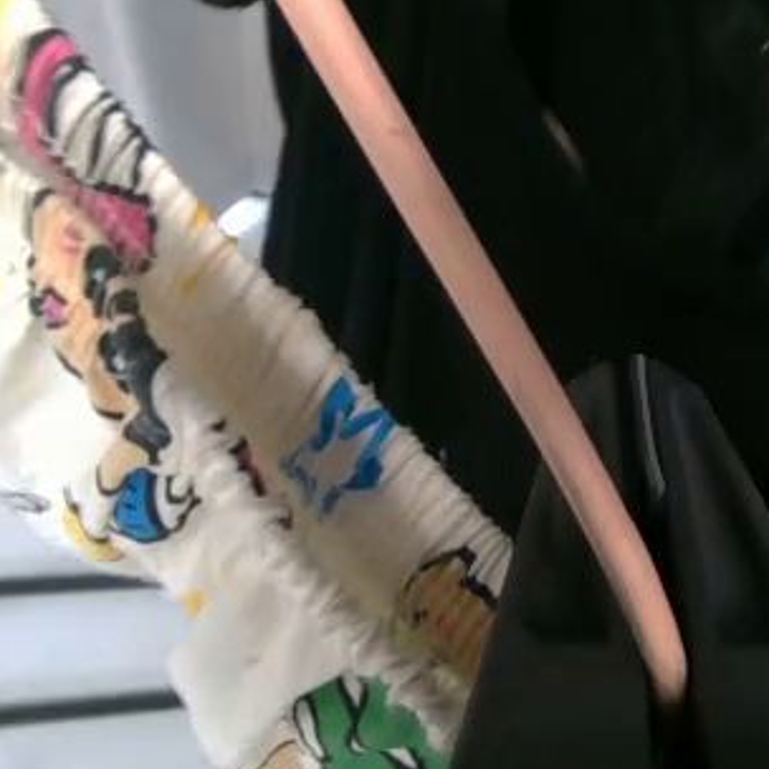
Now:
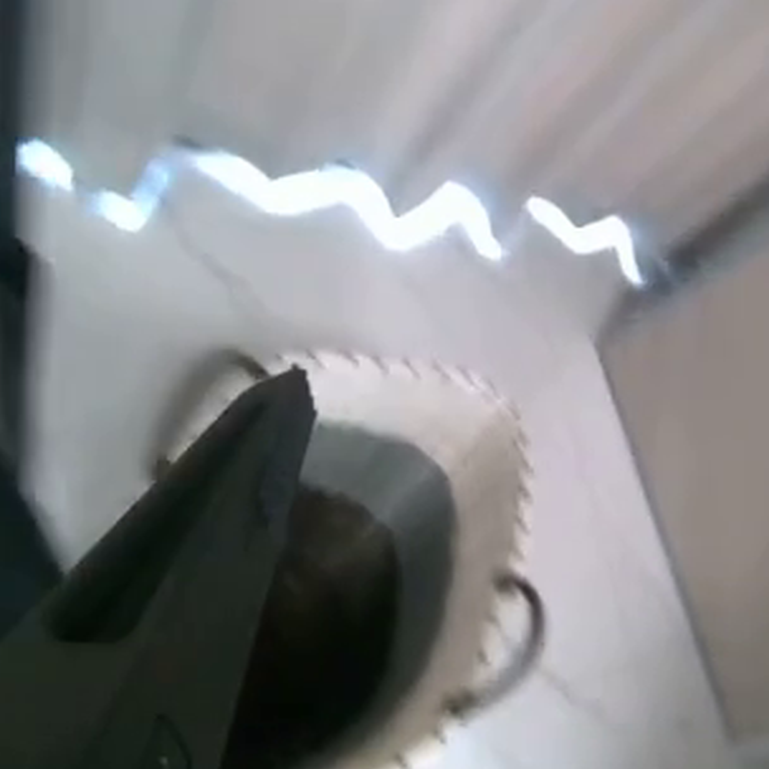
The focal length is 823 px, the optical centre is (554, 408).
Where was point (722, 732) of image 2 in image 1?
out of view
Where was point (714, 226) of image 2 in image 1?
out of view
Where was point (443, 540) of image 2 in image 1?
out of view
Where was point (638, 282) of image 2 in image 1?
out of view
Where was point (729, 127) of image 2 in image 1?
out of view
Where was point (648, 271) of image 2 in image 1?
out of view
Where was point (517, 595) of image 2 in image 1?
out of view
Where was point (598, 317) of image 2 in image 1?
out of view
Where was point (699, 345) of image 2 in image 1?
out of view
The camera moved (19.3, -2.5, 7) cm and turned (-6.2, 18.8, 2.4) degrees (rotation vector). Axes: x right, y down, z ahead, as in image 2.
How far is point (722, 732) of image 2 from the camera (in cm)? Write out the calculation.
Same point in image 1: out of view, so can't triangulate
Depth: about 142.9 cm
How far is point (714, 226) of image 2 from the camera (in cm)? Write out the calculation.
Same point in image 1: out of view, so can't triangulate
Depth: about 159.9 cm
